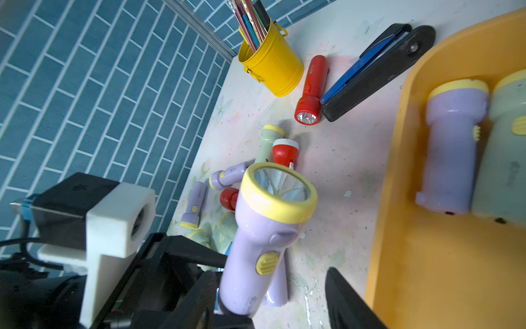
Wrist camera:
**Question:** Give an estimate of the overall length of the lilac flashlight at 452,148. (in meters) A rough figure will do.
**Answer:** Around 0.13 m, longest side.

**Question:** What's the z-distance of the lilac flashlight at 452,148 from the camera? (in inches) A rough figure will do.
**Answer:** 7 in from the camera.

